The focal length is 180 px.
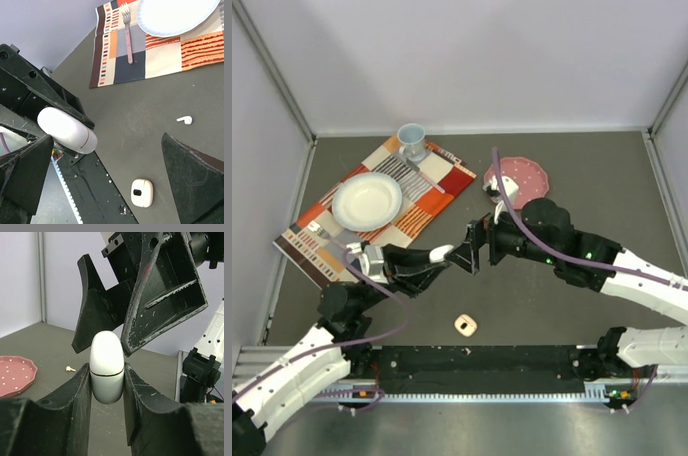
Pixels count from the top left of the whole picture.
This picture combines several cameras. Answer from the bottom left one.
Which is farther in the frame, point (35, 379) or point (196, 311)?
point (35, 379)

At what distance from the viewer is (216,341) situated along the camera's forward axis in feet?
1.495

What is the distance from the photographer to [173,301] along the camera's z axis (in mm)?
150

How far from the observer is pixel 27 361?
1.904 feet

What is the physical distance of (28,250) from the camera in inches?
31.29

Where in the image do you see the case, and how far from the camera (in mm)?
[107, 367], 109 mm

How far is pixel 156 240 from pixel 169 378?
1.820 feet

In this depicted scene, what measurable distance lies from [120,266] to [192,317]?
0.634m

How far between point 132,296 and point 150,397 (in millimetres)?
80

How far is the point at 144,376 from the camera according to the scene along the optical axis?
622mm

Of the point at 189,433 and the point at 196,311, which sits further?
the point at 196,311

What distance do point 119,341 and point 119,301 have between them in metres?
0.113

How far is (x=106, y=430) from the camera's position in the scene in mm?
413

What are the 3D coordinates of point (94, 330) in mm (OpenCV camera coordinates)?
(-21, -16, 220)

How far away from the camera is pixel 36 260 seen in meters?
0.860

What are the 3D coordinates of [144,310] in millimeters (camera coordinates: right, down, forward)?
(24, -25, 134)

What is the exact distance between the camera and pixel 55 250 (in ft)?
2.742
